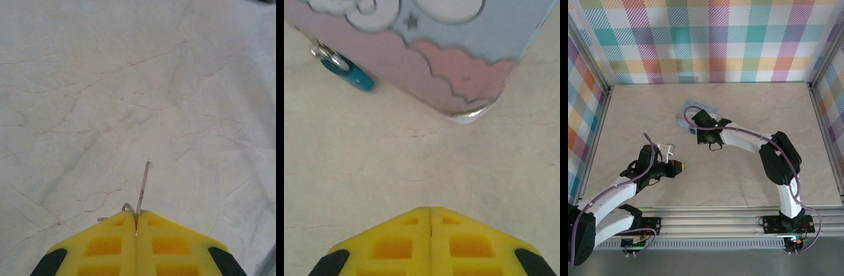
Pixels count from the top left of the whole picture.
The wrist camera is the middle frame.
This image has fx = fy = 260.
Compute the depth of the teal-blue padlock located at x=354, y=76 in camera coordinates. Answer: 5.7 inches.
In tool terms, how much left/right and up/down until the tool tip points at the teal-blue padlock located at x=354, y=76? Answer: 1.6 inches left, 1.2 inches up.
